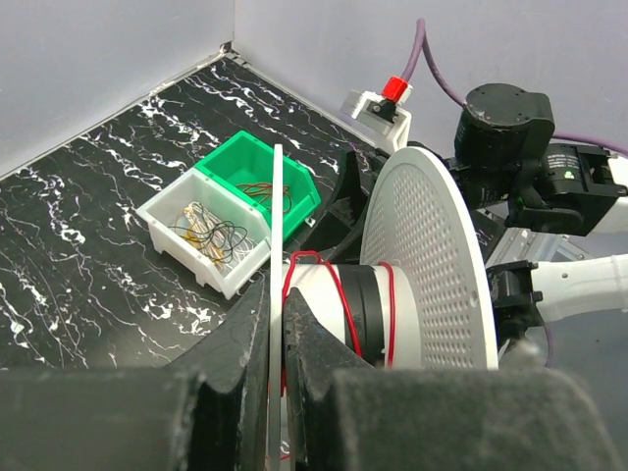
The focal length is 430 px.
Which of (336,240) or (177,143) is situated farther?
(177,143)

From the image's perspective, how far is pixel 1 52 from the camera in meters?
0.595

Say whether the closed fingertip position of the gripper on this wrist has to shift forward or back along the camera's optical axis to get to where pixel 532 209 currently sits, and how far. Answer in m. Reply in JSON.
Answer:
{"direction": "forward", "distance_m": 0.242}

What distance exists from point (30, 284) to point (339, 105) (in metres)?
0.680

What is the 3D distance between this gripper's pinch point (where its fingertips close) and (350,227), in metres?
0.316

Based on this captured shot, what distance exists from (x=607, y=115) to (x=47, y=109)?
0.893m

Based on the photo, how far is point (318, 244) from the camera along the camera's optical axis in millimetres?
467

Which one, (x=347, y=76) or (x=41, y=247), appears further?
(x=347, y=76)

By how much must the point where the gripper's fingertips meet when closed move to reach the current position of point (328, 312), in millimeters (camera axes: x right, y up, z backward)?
(19, -11, -19)

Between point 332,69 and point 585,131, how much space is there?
0.470m

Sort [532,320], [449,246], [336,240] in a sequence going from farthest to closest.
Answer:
[532,320]
[336,240]
[449,246]

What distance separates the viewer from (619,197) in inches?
14.86

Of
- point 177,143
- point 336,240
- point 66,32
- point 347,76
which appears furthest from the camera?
point 347,76

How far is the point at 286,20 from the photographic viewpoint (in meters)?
0.880

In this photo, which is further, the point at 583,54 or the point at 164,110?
the point at 164,110

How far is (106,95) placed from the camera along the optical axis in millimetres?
792

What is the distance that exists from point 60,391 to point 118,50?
879 millimetres

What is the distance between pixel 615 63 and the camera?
23.69 inches

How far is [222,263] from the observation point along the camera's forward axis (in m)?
0.643

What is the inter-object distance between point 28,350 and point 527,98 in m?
0.637

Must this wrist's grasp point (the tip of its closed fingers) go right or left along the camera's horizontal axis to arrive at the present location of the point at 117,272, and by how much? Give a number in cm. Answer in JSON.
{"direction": "left", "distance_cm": 28.5}

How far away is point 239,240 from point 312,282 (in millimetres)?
510

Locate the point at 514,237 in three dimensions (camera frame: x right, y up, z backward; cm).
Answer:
(35.8, -0.5, -78.5)

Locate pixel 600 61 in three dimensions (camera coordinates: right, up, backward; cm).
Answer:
(39.2, 24.0, -61.0)

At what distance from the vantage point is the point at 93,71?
29.14 inches

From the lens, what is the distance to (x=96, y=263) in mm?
623

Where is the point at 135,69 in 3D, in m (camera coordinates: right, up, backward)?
(-0.354, 0.330, -0.816)
